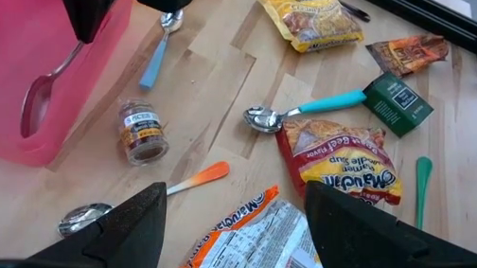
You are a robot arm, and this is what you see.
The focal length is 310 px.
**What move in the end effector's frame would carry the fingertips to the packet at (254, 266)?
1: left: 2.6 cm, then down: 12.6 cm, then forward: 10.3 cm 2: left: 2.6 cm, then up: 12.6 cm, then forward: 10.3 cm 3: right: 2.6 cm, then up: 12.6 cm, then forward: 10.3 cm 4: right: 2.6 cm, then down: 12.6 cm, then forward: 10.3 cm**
4

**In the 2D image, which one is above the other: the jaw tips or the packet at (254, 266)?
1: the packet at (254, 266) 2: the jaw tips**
2

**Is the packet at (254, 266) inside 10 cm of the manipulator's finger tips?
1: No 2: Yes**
1

